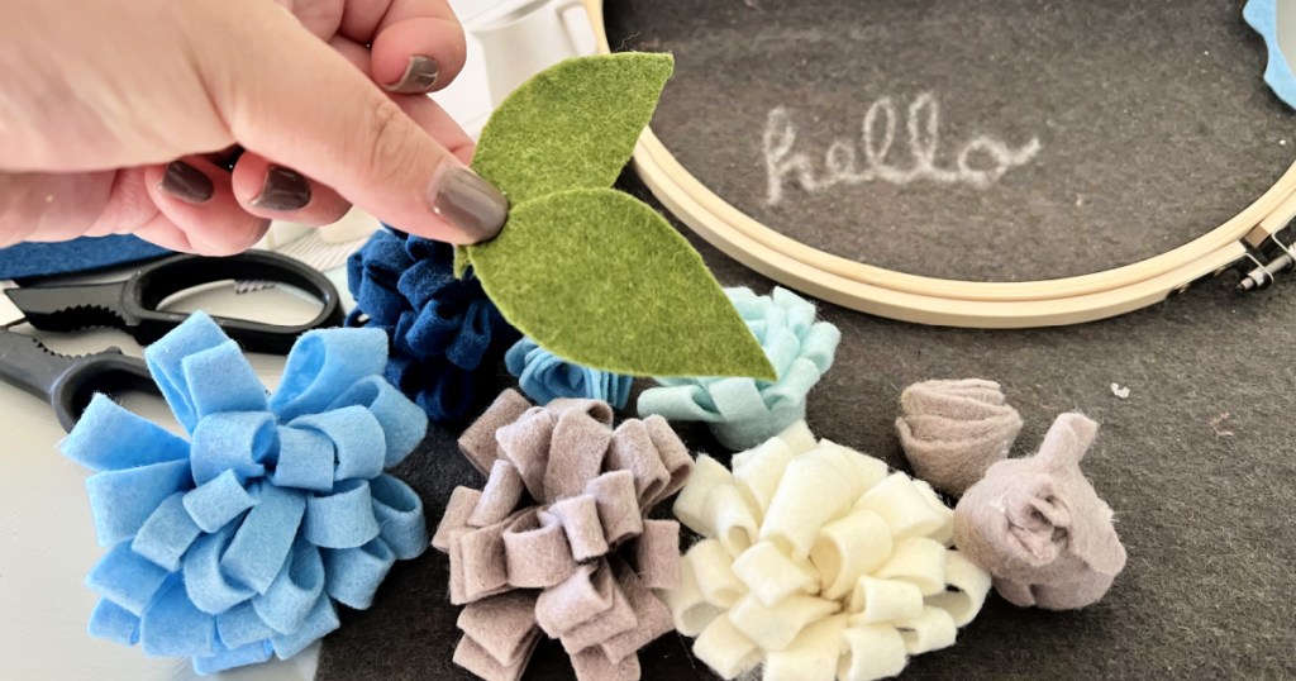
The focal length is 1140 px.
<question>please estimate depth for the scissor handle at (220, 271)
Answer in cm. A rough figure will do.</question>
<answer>40</answer>
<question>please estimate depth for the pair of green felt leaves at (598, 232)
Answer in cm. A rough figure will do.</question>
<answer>23</answer>
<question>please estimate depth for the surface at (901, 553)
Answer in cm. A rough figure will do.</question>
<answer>29</answer>
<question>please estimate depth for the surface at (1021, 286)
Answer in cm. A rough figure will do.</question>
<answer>38</answer>
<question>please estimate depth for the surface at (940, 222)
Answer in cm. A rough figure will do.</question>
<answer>40</answer>
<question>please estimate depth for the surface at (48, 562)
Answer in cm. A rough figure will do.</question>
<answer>34</answer>
